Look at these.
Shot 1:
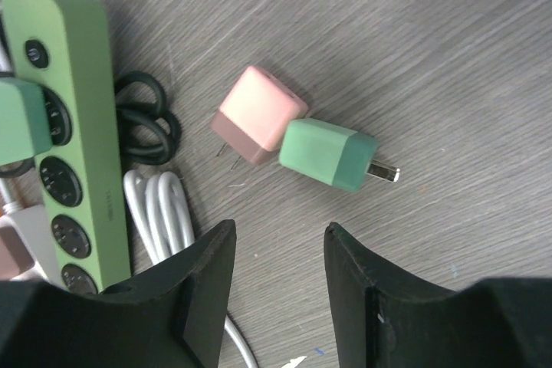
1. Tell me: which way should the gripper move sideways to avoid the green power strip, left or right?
Right.
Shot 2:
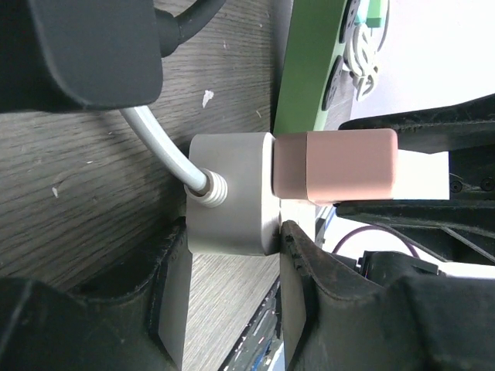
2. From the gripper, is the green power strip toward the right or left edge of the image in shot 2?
Right.
